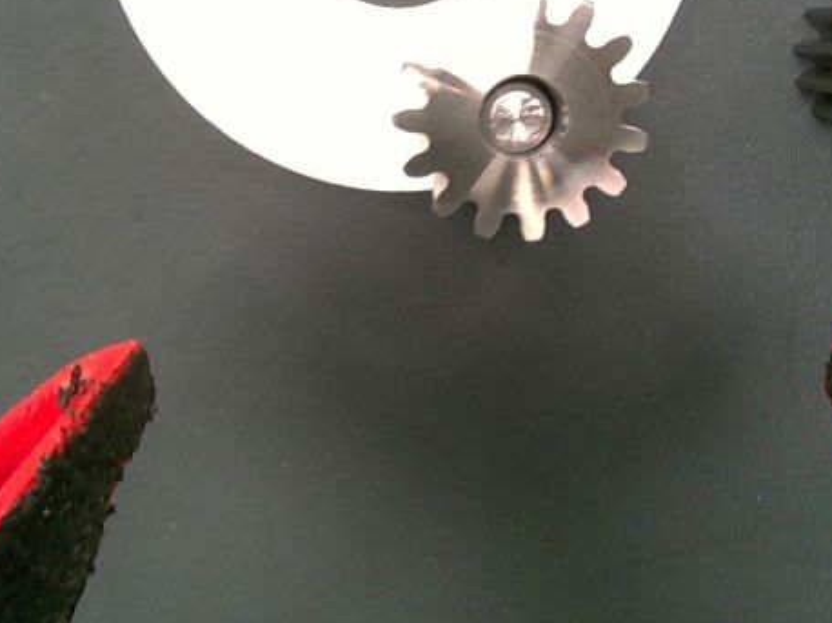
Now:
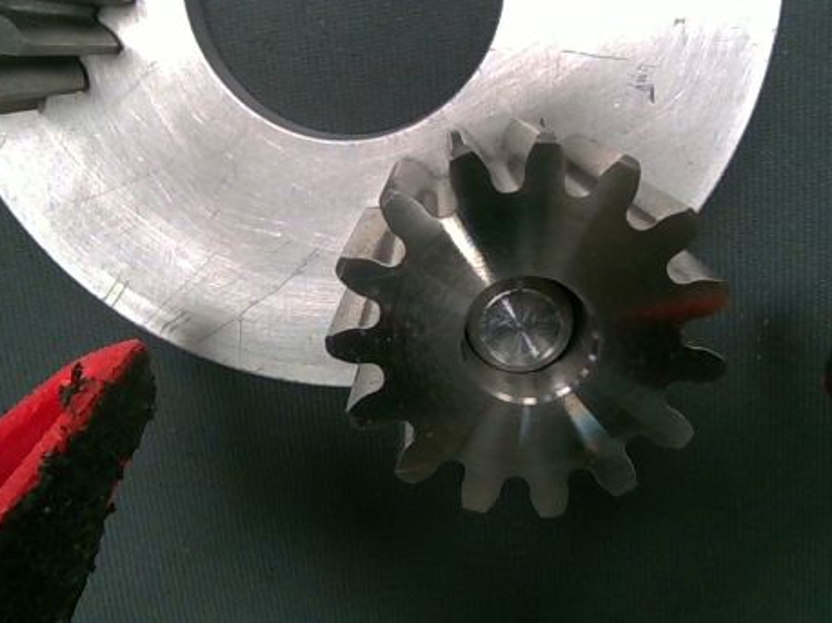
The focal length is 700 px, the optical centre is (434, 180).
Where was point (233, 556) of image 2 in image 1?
[298, 329]
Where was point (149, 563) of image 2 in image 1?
[235, 334]
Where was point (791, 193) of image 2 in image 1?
[711, 60]
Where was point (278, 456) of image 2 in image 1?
[335, 251]
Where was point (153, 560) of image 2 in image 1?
[238, 331]
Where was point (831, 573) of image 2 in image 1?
[736, 349]
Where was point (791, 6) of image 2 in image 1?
out of view
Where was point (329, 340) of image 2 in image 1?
[392, 118]
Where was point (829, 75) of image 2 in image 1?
out of view
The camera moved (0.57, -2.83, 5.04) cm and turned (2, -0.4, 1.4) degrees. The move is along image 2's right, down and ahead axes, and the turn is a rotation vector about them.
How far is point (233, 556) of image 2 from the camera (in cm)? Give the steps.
Match in image 1: (298, 329)
Lens distortion: small
Corrected for the turn = (298, 329) rotated by (-2, 0.4, -1.4) degrees = (306, 358)
Disparity in y = 358 - 556 = -198 px
Pixels from centre = 358 - 180 = 178 px
Depth = (focal length * move down - pixels from centre * move ahead) / disparity = (700 * (-2.83) - 178 * 5.04) / (-198) = (-1981 - 897.12) / (-198) = -2878.12 / (-198) = 14.5 cm
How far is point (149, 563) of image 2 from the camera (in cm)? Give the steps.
Match in image 1: (235, 334)
Lens distortion: small
Corrected for the turn = (235, 334) rotated by (-2, 0.4, -1.4) degrees = (243, 364)
Disparity in y = 364 - 563 = -199 px
Pixels from centre = 364 - 180 = 184 px
Depth = (focal length * move down - pixels from centre * move ahead) / disparity = (700 * (-2.83) - 184 * 5.04) / (-199) = (-1981 - 927.36) / (-199) = -2908.36 / (-199) = 14.6 cm
